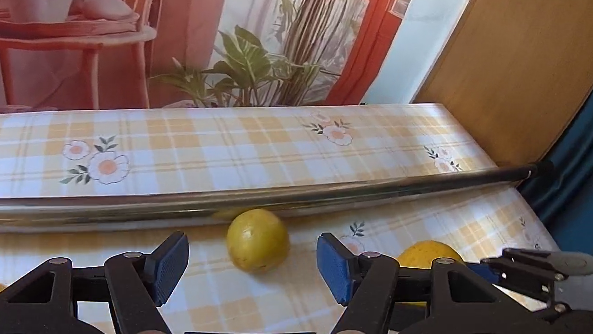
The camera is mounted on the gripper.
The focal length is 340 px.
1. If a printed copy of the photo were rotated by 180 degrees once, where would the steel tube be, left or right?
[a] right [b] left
a
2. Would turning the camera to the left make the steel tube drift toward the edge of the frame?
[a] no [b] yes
a
